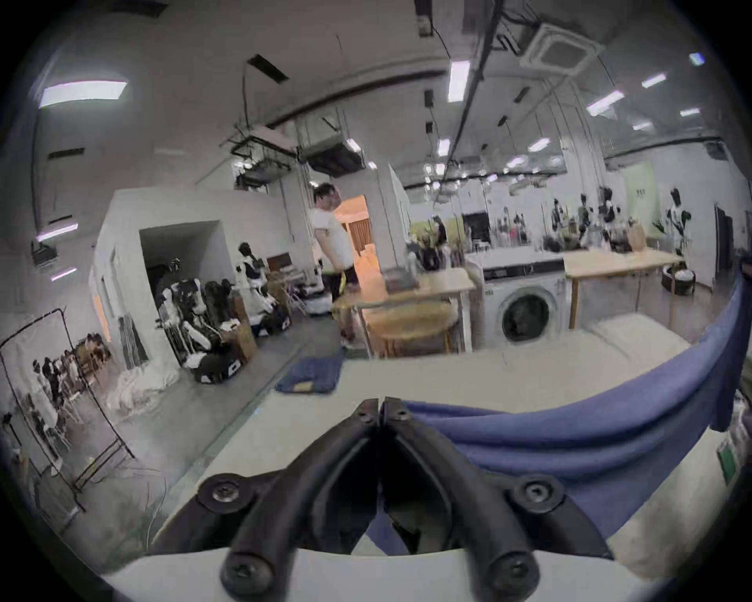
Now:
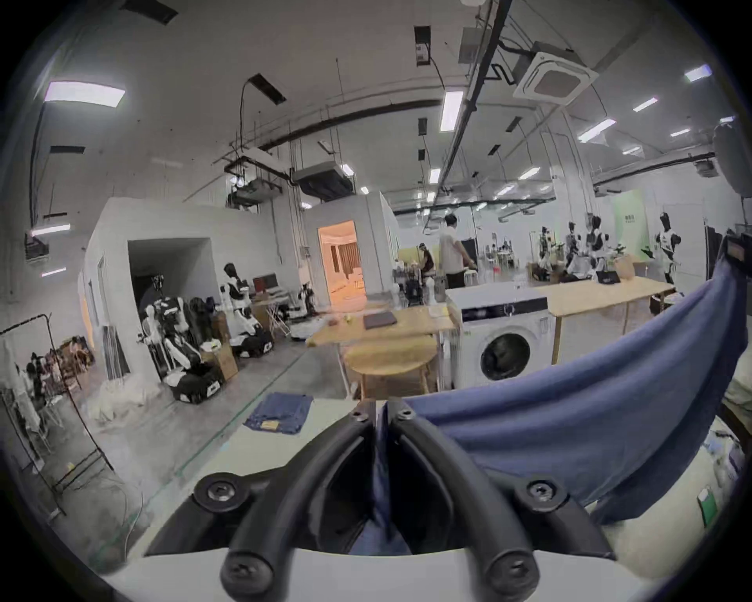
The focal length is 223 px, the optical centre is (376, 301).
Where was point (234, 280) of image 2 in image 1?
[249, 259]
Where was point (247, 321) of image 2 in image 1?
[264, 299]
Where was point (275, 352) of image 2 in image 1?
[293, 329]
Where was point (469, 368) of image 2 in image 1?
[491, 329]
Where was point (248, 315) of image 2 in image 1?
[265, 294]
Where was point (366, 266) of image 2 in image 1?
[378, 241]
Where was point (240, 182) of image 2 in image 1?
[247, 164]
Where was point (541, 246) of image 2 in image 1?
[554, 219]
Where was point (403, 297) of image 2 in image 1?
[420, 267]
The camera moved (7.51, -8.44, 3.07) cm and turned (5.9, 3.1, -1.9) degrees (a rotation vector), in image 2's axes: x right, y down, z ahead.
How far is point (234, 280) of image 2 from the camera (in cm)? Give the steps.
Same point in image 1: (249, 259)
Lens distortion: too large to triangulate
Estimated depth ≈ 301.8 cm
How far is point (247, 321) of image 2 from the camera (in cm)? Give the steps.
Same point in image 1: (264, 299)
Lens distortion: too large to triangulate
Estimated depth ≈ 314.1 cm
